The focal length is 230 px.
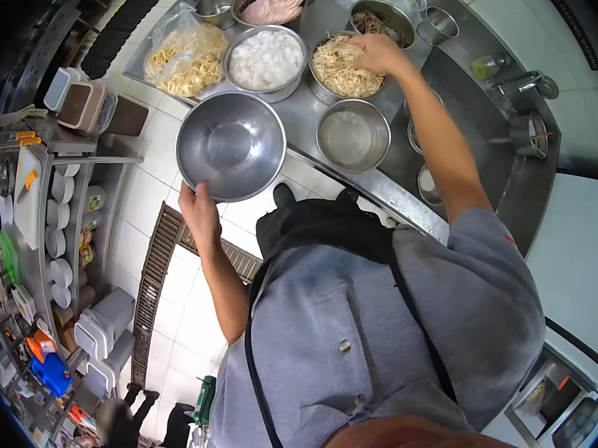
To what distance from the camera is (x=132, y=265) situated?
1.402m

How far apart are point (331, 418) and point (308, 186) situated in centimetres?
127.5

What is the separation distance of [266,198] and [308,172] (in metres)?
0.303

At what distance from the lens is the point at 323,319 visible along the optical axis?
7.94 inches

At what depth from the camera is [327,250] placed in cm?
31.7

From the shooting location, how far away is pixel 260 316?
25.5 centimetres

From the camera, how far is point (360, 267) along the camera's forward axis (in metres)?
0.253

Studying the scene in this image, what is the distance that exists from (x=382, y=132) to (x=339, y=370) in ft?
1.498

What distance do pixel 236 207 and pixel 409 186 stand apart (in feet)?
3.222

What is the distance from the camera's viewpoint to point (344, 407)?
0.441 feet

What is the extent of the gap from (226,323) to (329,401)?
11.68 inches

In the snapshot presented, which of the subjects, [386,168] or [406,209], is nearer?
[406,209]

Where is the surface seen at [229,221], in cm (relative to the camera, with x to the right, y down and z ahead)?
(-42.6, -1.8, 135.7)

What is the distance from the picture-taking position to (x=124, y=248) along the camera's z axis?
1.359 meters

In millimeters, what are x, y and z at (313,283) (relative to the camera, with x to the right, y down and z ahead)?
(17, 69, 259)

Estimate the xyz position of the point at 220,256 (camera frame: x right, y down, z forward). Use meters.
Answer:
(-0.137, 0.056, 0.383)

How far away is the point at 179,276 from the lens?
4.733 ft

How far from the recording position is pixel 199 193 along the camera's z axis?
352 mm

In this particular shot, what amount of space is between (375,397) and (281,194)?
3.997ft
